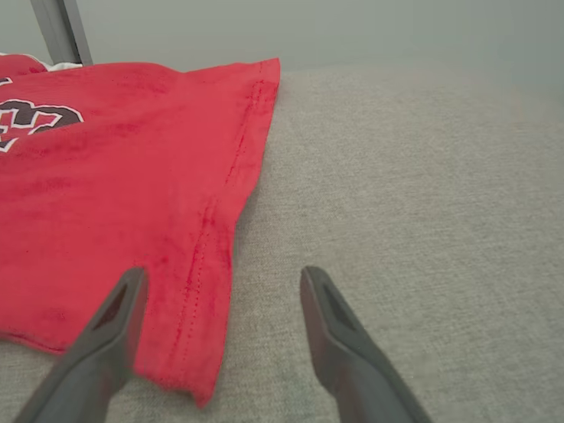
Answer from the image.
In this photo, of the point at [477, 2] and the point at [398, 130], the more distant one is the point at [477, 2].
The 3D distance between the point at [477, 2] and the point at [480, 209] comes to 65.6 cm.
Comparing the point at [480, 209] with the point at [230, 216], the nearer to the camera is the point at [230, 216].
Comparing how far the point at [192, 344] and the point at [405, 229] are from the camera, the farther is the point at [405, 229].
The camera is separated from the point at [210, 421] by 11.6 cm.
From the point at [405, 229] to the point at [210, 421] it is 12.7 cm.
